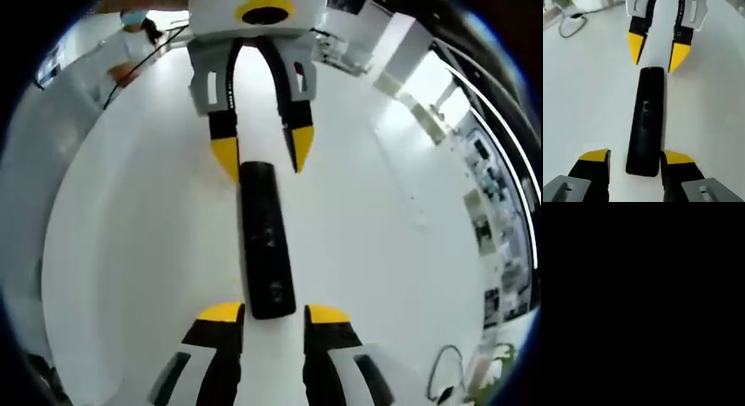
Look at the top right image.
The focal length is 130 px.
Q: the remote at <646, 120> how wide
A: 4.0 centimeters.
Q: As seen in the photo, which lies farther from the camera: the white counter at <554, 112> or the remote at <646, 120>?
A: The white counter.
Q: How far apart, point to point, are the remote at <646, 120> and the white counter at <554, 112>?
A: 18.8 centimeters.
